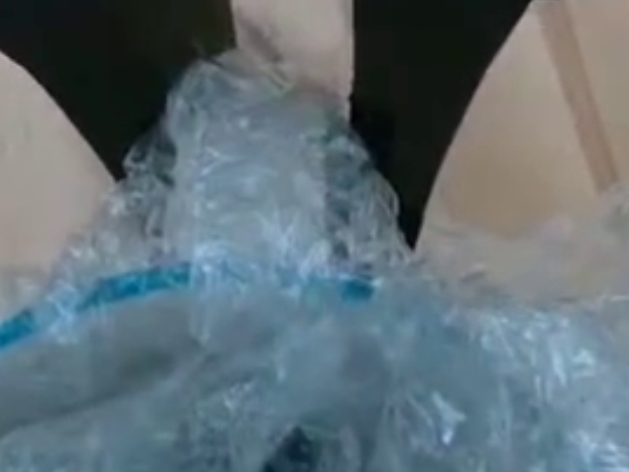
Prompt: How far into the scene is the spot at pixel <48, 351>, counting from the camera?
[A] 7 cm
[B] 3 cm
Response: A

Prompt: Tell me how far into the scene the spot at pixel <50, 181> sits, measured from the camera.
[A] 16 cm
[B] 9 cm
[C] 45 cm
[D] 27 cm
Response: A

Prompt: Range to the spot at pixel <97, 383>?
[A] 2 cm
[B] 15 cm
[C] 7 cm
[D] 4 cm
Response: C

Prompt: How far off is the spot at pixel <99, 24> from whoever took this picture?
[A] 8 cm
[B] 18 cm
[C] 2 cm
[D] 4 cm
Response: A

Prompt: Depth of the spot at pixel <127, 167> from the viewer?
[A] 9 cm
[B] 13 cm
Response: A

Prompt: Please tell me the depth of the spot at pixel <158, 1> as seen from the camera.
[A] 8 cm
[B] 6 cm
[C] 4 cm
Response: A

Prompt: how far is the spot at pixel <50, 181> from the spot at pixel <48, 351> in real life
[A] 9 cm
[B] 4 cm
[C] 12 cm
[D] 6 cm
Response: A

Prompt: Please compute the straight-line distance between the spot at pixel <214, 339> and the spot at pixel <158, 1>.
[A] 10 cm
[B] 6 cm
[C] 4 cm
[D] 18 cm
Response: C

